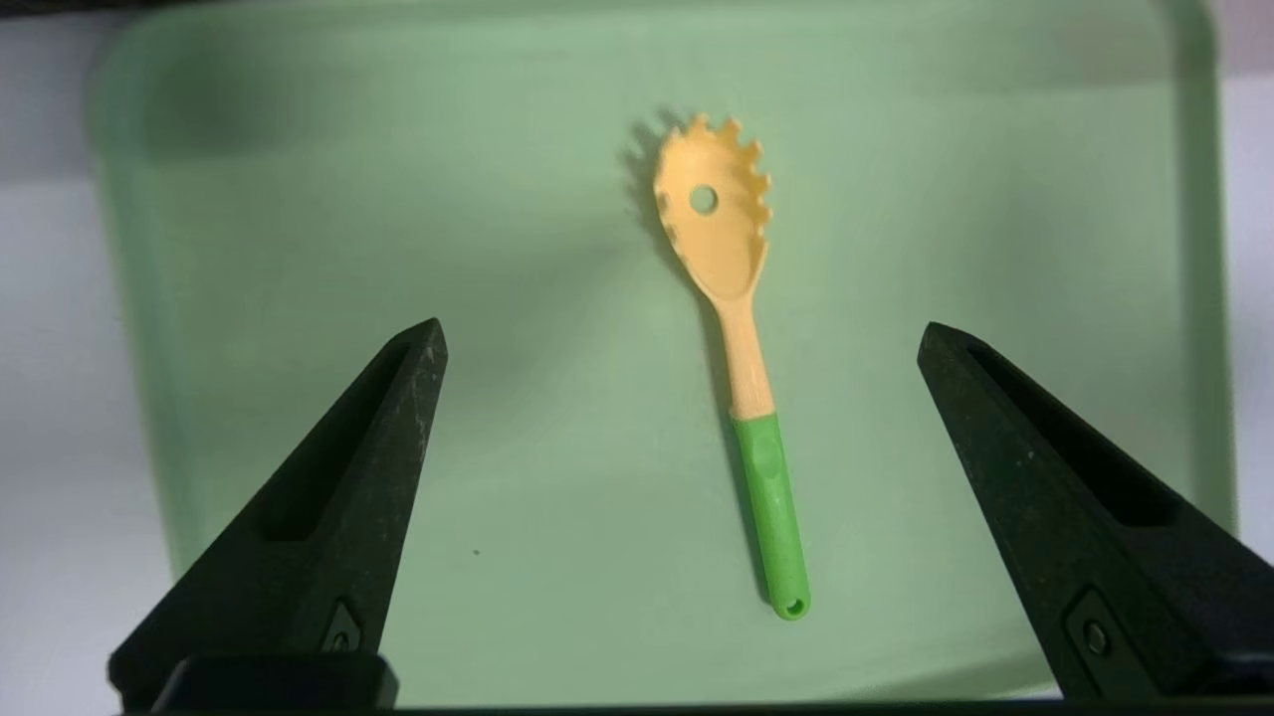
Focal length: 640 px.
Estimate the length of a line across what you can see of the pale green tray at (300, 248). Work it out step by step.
Real size ≈ 40.4 cm
Edge pixels: (134, 355), (1225, 344)
Apparent size = √((1225 − 134)² + (355 − 344)²) = 1091 px
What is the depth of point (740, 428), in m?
0.22
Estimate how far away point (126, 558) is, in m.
0.20
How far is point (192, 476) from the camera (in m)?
0.21
